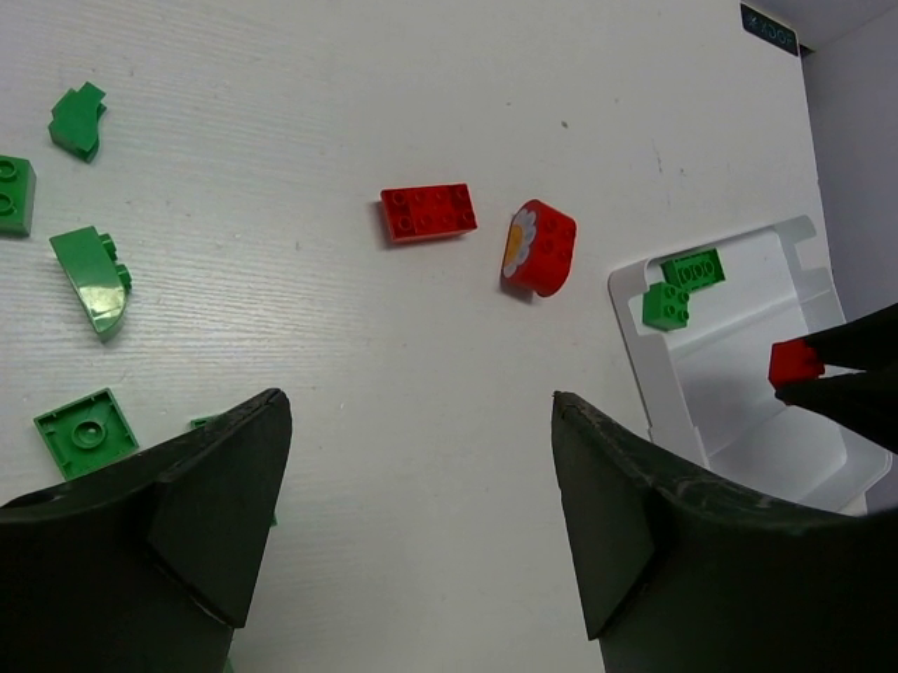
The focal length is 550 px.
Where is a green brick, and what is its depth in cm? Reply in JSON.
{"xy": [23, 188], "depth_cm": 25.2}
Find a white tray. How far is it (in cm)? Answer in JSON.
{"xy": [716, 412], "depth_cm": 48.2}
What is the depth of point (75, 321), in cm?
26.9
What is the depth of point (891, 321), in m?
0.33
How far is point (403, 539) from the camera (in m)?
0.33
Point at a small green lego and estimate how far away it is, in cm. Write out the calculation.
Location: (665, 302)
Endpoints: (665, 283), (665, 330)
Apparent size = 330 - 283 = 47 px
True size ≈ 3.8 cm
Distance from the camera = focal length * true size / apparent size = 550 * 3.8 / 47 = 44.5 cm
